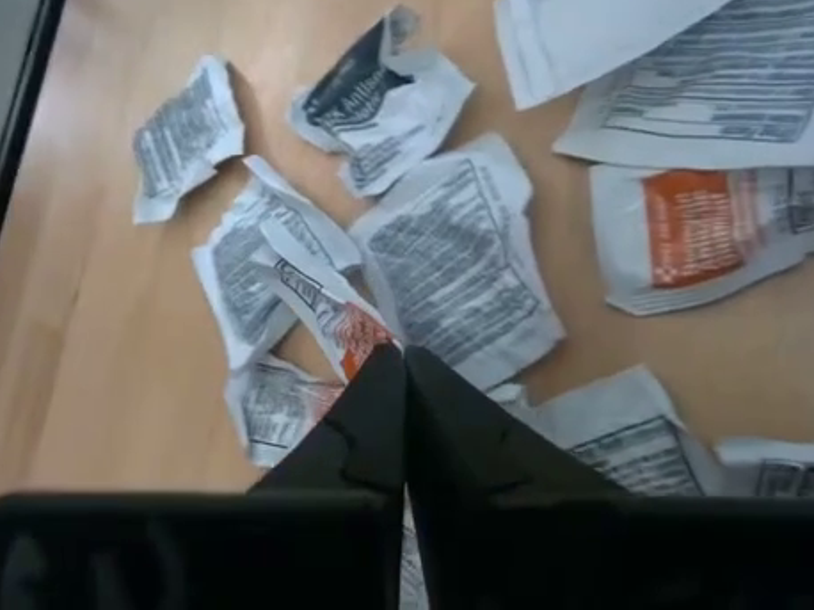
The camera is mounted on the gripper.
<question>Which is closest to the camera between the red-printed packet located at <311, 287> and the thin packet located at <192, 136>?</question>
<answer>the red-printed packet</answer>
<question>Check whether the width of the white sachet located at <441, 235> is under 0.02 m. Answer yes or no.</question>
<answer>no</answer>
